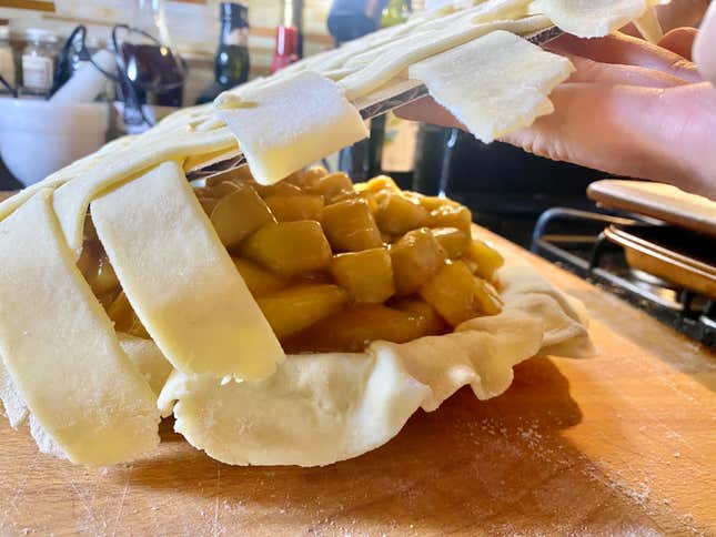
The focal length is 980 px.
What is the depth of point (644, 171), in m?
0.464
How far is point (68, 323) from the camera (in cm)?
45.3
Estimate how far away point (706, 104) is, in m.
0.430
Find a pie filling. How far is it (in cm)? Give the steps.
Location: (334, 260)
Edges: (84, 243), (497, 266)
Span in pixels = sqrt((497 - 84)^2 + (266 - 243)^2) = 414 px
Physical span: about 22.7 cm
Distance from the camera = focal length * physical span / span in pixels = 980 * 22.7 / 414 = 53.7 cm
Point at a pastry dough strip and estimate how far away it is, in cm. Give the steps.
Location: (182, 277)
Edges: (122, 186), (249, 377)
Span in pixels = sqrt((249 - 122)^2 + (377 - 186)^2) = 229 px
Physical span: about 10.4 cm
Distance from the camera = focal length * physical span / span in pixels = 980 * 10.4 / 229 = 44.5 cm
